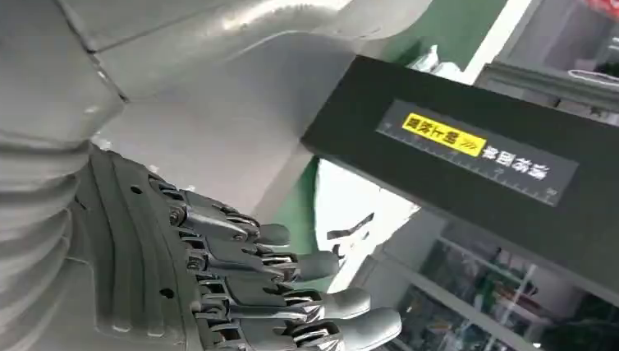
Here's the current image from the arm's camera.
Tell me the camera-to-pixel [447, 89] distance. 406 millimetres
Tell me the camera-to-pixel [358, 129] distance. 441 millimetres
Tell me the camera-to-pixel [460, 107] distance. 389 millimetres
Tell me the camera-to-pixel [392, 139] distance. 414 millimetres
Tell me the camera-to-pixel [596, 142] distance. 315 millimetres
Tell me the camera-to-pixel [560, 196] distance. 311 millimetres
